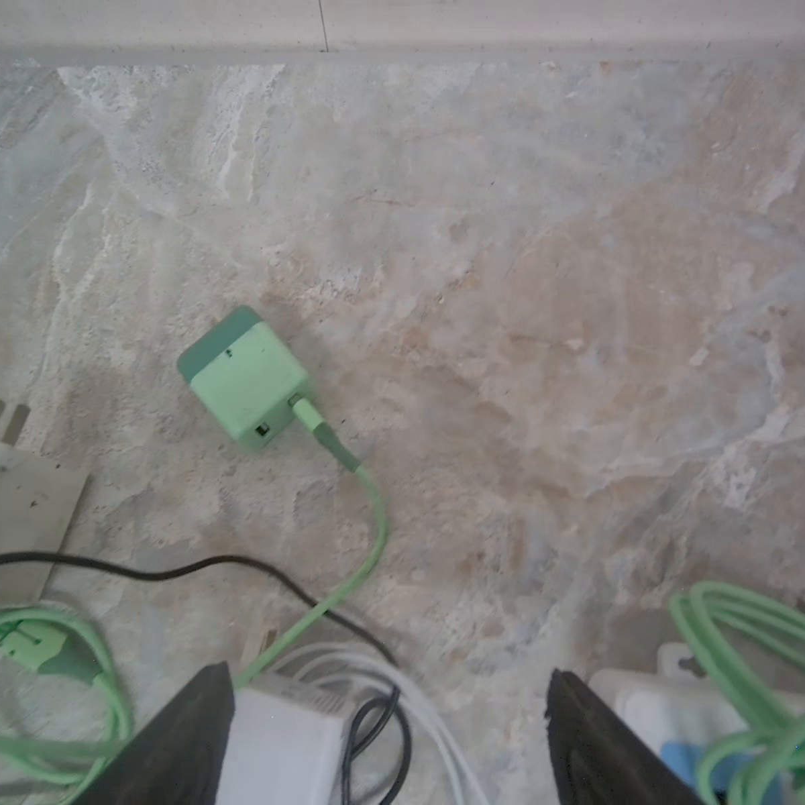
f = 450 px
Which side should I shove the plug located at [242, 370] from, right or left, so it slides out of the frame across the more distant side edge?
left
Is the horizontal gap from the plug located at [242, 370] to the left edge bigger than half the image width?
no
Calling sorted(objects, key=lambda o: o.y) on pixel coordinates with y pointing down, which is last, the plug located at [242, 370] or the white adapter located at [291, 719]?
the white adapter
